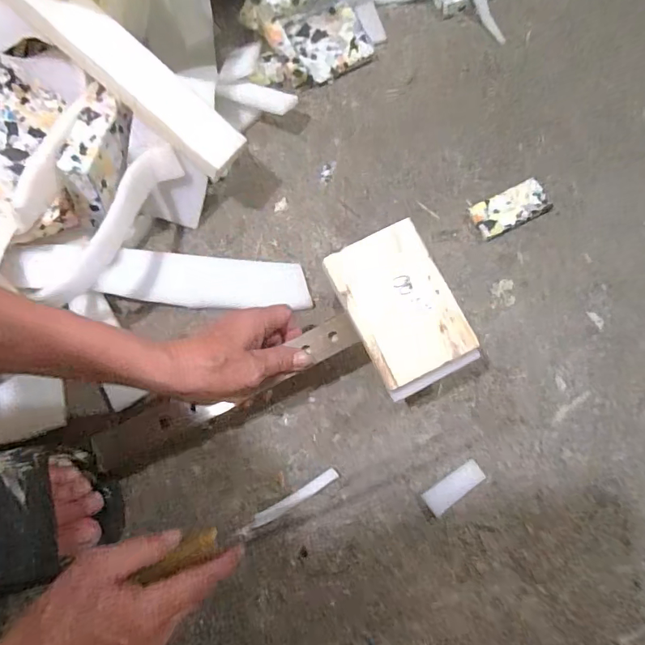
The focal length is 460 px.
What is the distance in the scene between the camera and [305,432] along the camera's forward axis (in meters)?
0.472

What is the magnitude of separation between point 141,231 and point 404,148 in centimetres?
33.3

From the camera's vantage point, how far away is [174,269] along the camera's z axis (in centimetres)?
50.8

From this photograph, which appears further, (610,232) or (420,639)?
(610,232)

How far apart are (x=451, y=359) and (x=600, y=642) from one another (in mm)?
285

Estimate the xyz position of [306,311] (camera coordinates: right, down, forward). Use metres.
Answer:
(-0.017, -0.012, 0.508)

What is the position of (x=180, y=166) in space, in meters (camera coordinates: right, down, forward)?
(-0.153, -0.167, 0.493)

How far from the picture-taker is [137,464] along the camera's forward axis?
45.8 centimetres

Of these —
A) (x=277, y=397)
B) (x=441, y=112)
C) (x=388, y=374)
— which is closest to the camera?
(x=388, y=374)

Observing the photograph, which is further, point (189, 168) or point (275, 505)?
point (189, 168)

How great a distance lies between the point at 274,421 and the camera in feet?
1.558

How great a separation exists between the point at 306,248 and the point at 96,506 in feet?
1.116

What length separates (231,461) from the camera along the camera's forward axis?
1.530 feet

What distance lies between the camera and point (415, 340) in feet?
1.354

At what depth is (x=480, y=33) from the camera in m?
0.631

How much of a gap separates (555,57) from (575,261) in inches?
11.90

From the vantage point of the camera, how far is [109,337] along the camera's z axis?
13.29 inches

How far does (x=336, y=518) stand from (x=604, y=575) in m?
0.253

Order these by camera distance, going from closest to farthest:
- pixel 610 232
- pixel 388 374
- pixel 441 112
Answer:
pixel 388 374
pixel 610 232
pixel 441 112

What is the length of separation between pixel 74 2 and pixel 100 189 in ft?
0.563

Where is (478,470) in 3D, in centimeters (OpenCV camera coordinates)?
(15.2, 14.4, 44.8)

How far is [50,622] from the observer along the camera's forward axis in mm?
288
